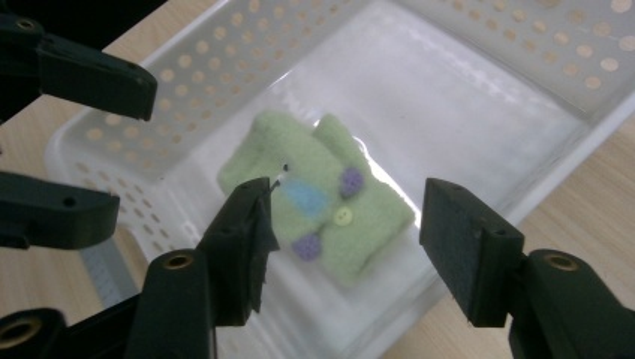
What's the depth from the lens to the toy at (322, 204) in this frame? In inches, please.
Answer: It's 7.3 in away.
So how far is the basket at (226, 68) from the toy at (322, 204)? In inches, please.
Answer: Close to 5.2 in.
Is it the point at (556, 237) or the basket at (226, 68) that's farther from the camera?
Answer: The basket at (226, 68), by depth.
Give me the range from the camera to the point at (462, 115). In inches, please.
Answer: Maybe 9.1 in.
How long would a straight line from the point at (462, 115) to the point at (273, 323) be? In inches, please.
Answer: About 7.7 in, straight-line.
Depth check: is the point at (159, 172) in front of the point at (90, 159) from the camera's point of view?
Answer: no
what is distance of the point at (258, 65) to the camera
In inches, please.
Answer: The point at (258, 65) sits about 10.1 in away.
